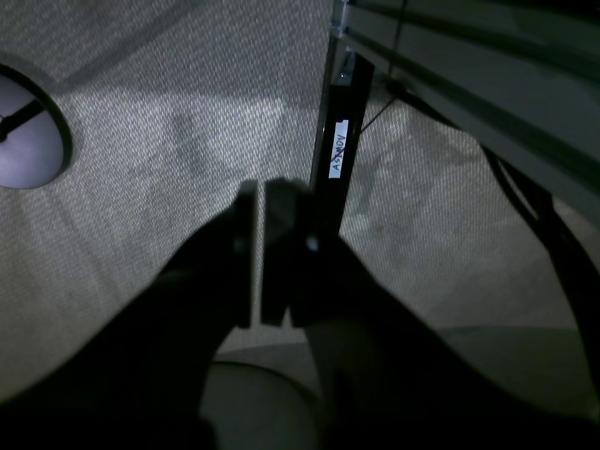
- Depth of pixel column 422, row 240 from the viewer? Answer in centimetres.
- 80.9cm.
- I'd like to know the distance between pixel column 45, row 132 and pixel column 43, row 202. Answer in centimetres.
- 17.4cm.
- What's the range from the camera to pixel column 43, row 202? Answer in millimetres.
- 657mm.
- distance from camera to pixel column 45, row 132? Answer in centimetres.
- 55.7cm.
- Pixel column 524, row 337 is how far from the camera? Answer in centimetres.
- 107.3cm.
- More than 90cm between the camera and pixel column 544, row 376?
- Yes.
